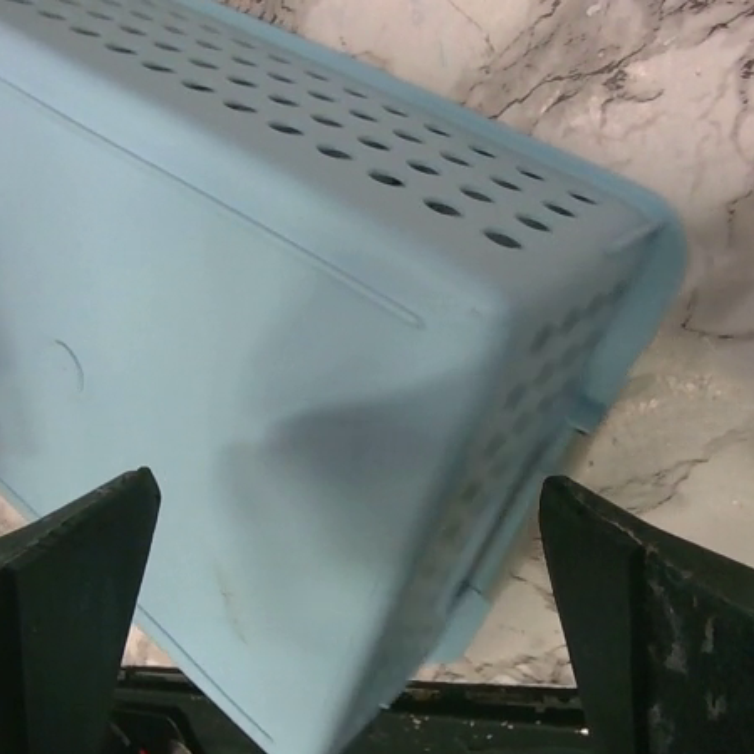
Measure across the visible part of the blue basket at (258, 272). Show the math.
Real span ≈ 20.8 cm
Edge pixels: (31, 515), (315, 45)
Span in pixels = √((315 − 31)² + (515 − 45)²) = 549 px
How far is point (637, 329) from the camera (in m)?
0.185
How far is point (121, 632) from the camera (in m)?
0.129
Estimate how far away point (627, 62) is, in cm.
16.3
